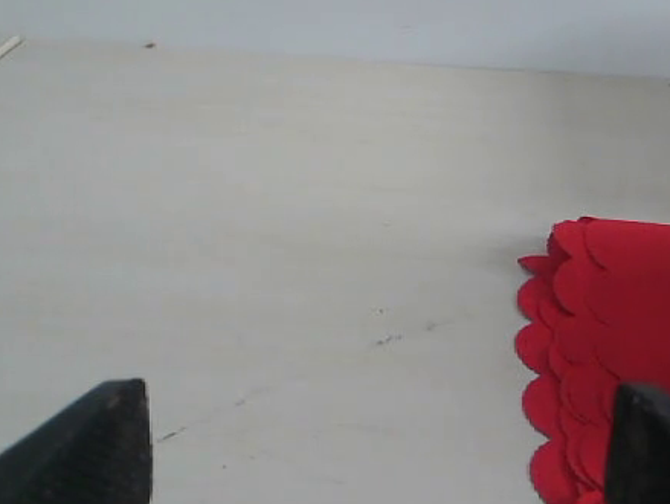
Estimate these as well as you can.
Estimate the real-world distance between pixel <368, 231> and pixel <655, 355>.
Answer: My estimate is 165mm.
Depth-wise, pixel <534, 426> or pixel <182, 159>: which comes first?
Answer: The nearer one is pixel <534, 426>.
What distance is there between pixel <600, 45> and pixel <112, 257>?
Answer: It's about 408mm.
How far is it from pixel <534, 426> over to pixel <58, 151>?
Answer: About 341mm apart.
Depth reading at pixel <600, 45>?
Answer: I'd estimate 582mm.
